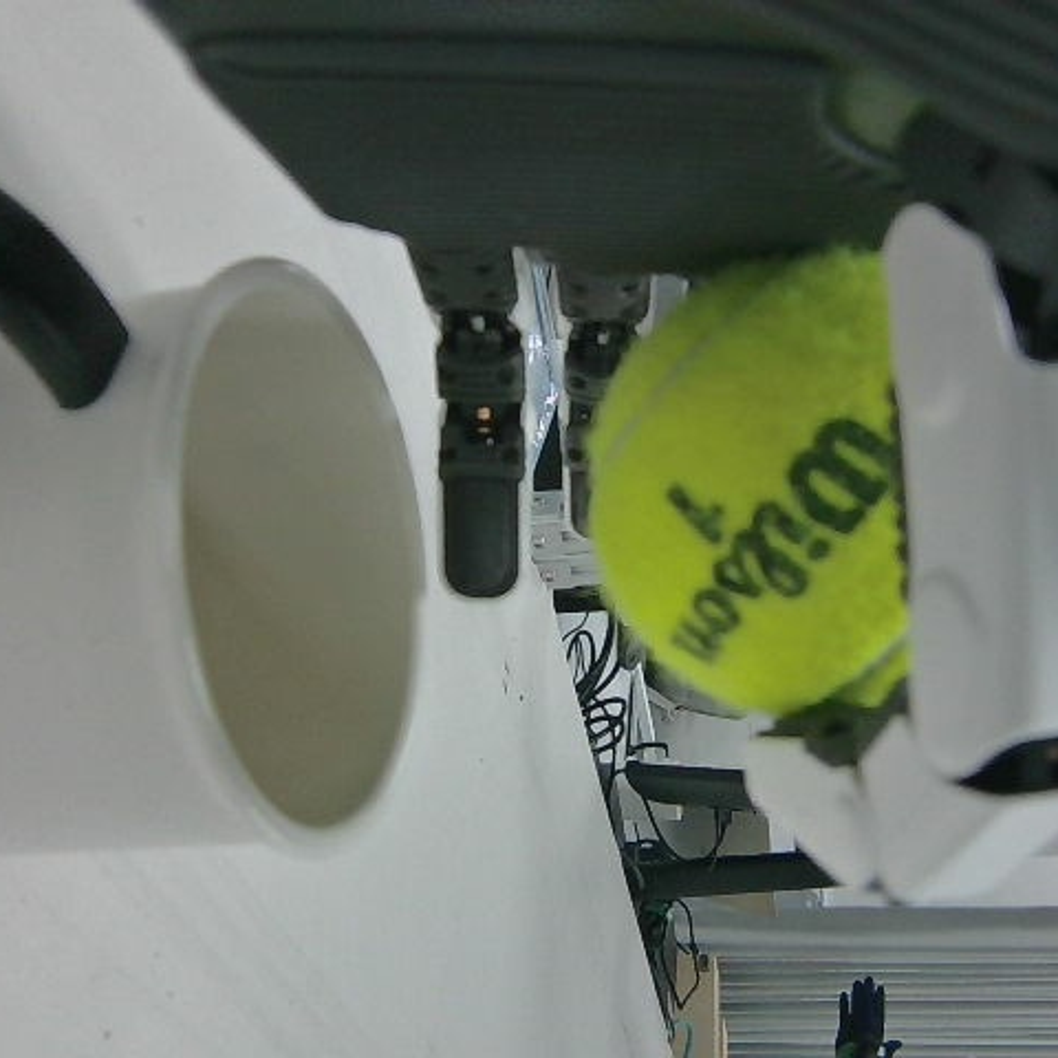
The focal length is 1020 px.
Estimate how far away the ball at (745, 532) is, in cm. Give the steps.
Physical size ~ 5.1 cm
Opposite edges: (728, 272), (757, 712)
Size in pixels = sqrt((757 - 728)**2 + (712 - 272)**2) = 441 px
Distance = focal length * physical size / size in pixels = 1020 * 5.1 / 441 = 11.8 cm
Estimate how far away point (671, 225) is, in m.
0.104
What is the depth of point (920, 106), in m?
0.077
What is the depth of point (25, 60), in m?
0.234
